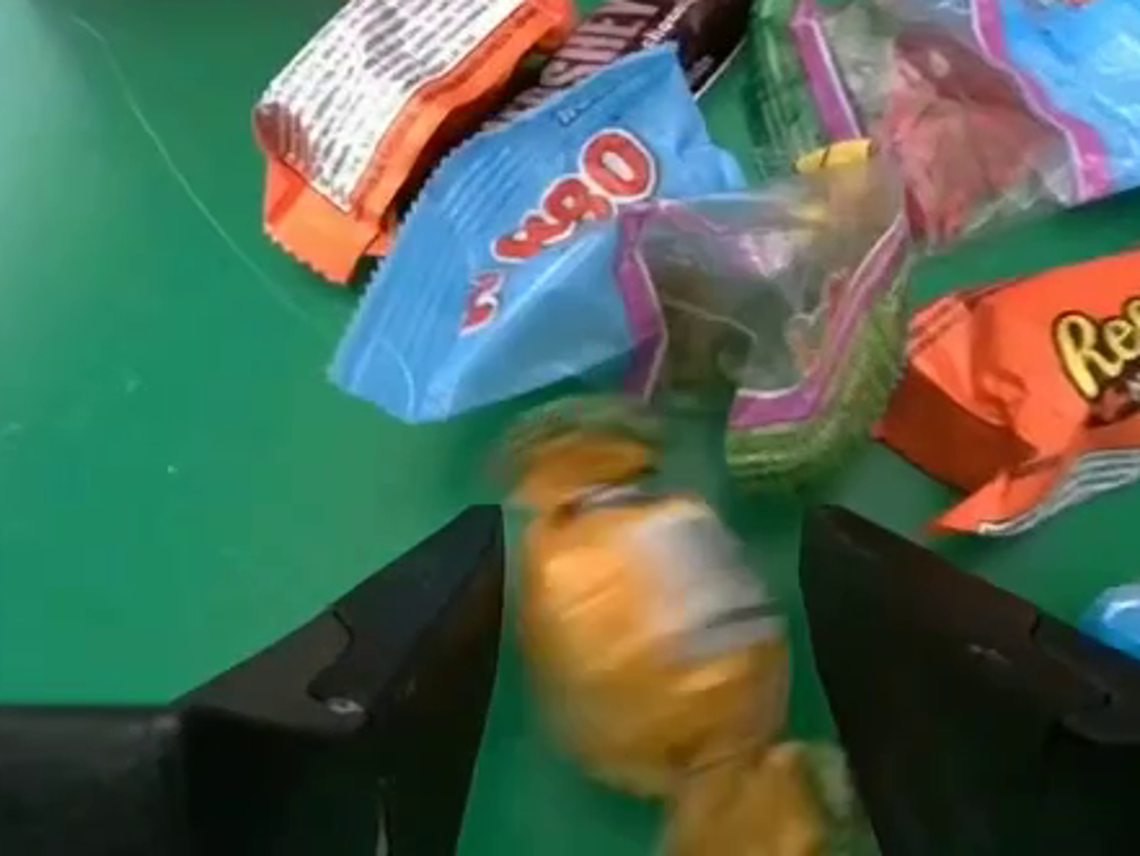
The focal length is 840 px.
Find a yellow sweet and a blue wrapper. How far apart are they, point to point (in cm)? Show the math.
Yellow sweet: at (650, 624), depth ≈ 9.7 cm
Blue wrapper: at (536, 246), depth ≈ 11.4 cm
Offset across the image ≈ 4.9 cm
Depth offset = 11.4 − 9.7 = 1.7 cm
Distance = √(offset across the image² + depth offset²) = √(4.9² + 1.7²) = 5.2 cm
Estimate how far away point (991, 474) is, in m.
0.114
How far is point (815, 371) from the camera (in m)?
0.106
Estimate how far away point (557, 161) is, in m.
0.120
